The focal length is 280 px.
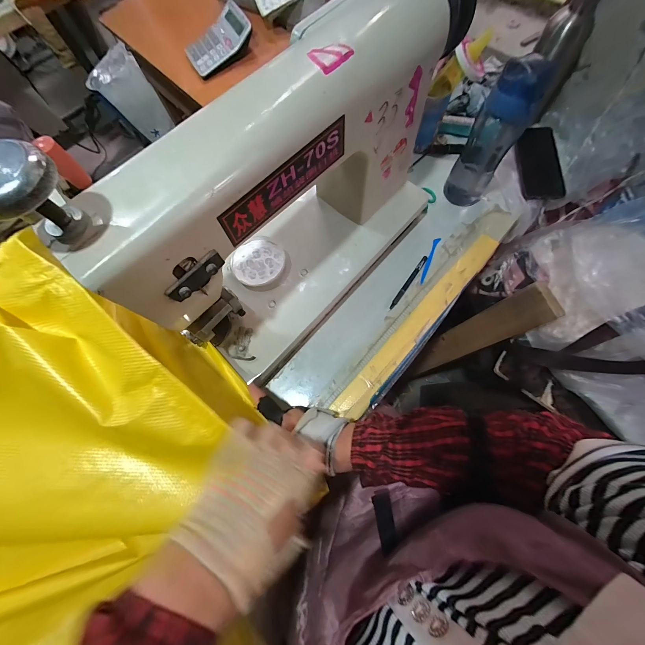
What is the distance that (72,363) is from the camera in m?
0.26

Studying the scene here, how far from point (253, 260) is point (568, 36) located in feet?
2.12

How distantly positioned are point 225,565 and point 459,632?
0.16m

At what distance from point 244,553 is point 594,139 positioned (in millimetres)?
808

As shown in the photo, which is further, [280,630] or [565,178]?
[565,178]

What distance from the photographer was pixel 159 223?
8.31 inches

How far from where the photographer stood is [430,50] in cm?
30.9

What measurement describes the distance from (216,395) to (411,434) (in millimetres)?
253

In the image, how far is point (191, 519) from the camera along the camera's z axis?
0.619 ft

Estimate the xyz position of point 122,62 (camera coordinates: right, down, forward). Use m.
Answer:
(-0.783, -1.021, 1.079)

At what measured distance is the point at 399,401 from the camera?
1.12 meters

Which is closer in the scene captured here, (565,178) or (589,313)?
(589,313)

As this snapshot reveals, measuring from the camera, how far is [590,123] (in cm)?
51.2

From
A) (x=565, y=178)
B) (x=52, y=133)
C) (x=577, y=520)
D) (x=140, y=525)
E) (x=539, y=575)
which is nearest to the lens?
(x=539, y=575)

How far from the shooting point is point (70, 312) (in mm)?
272

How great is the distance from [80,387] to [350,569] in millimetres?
394

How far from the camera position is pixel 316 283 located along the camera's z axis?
451 millimetres

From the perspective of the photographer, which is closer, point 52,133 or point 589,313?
point 589,313

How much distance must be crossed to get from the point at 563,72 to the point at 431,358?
65.9 centimetres

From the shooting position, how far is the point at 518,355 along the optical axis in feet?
1.90

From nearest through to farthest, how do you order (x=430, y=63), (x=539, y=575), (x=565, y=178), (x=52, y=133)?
(x=539, y=575) → (x=430, y=63) → (x=565, y=178) → (x=52, y=133)

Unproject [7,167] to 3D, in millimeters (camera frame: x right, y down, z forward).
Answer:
(-182, -90, 159)

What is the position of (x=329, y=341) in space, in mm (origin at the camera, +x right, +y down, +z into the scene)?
(12, 32, 476)
